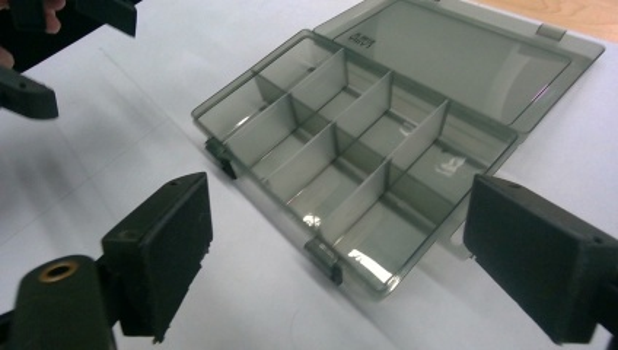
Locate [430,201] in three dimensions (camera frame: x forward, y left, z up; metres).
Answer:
(0.190, -0.073, -0.017)

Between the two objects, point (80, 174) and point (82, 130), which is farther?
point (82, 130)

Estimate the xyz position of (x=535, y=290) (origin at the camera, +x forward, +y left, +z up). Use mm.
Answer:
(73, -53, -27)

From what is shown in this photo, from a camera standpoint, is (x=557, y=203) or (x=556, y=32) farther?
(x=556, y=32)

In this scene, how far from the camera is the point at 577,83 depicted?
0.823 feet

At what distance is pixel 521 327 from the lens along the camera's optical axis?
175mm

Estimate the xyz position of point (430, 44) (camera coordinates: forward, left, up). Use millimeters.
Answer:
(302, -117, 124)

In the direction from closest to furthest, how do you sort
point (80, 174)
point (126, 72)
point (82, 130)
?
point (80, 174) < point (82, 130) < point (126, 72)

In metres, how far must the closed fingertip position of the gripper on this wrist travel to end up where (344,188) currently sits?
0.128

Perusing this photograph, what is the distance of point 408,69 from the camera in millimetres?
290

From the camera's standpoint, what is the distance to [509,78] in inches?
10.45

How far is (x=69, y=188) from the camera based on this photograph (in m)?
0.293

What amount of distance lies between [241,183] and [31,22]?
0.176 m

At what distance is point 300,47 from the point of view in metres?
0.288

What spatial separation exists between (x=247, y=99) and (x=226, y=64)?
3.53 inches

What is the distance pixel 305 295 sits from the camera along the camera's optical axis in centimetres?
20.6

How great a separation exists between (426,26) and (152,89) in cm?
29.6

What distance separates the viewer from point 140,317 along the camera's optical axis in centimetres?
6.7

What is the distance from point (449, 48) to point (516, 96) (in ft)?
0.253

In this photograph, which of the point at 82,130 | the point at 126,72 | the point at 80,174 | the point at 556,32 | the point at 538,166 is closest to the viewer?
the point at 538,166

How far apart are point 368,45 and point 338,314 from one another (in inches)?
9.82

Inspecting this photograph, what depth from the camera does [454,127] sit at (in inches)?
9.73

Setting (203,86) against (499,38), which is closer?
(499,38)

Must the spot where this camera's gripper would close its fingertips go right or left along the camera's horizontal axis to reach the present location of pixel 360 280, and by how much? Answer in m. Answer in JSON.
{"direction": "right", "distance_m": 0.019}

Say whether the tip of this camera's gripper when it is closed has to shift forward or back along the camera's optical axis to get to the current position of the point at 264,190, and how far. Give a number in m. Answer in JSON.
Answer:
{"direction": "forward", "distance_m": 0.096}

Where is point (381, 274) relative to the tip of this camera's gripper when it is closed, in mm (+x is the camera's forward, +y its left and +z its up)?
(91, -38, -58)
